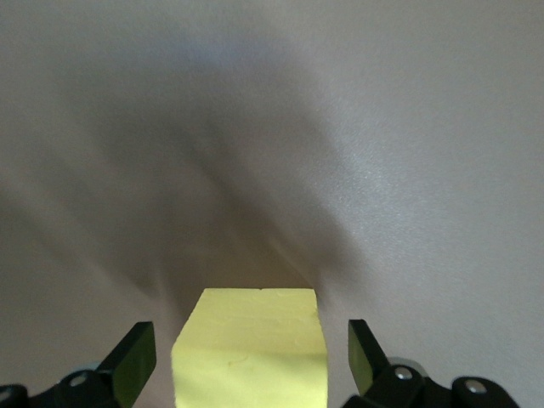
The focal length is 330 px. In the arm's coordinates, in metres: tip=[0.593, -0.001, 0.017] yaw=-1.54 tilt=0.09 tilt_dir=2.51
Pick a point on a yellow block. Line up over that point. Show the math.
Yellow block: pixel (251, 327)
Where the gripper would land: (252, 325)
Gap right in the image ~ 0.002 m
Gap up in the image ~ 0.010 m
Image right, in the arm's axes = (cos(yaw), sin(yaw)) = (cos(-1.54), sin(-1.54)) = (0.031, -1.000)
Image up, in the arm's axes = (-sin(yaw), cos(yaw)) = (1.000, 0.031)
Move = gap right * image right + gap up * image up = 0.002 * (0.031, -1.000) + 0.010 * (1.000, 0.031) = (0.010, -0.002) m
New position = tip + move = (0.593, -0.001) + (0.010, -0.002) = (0.603, -0.003) m
Length of the move = sqrt(0.010**2 + (-0.002)**2) = 0.010 m
Lined up already (within 0.02 m)? 0.010 < 0.02, so yes
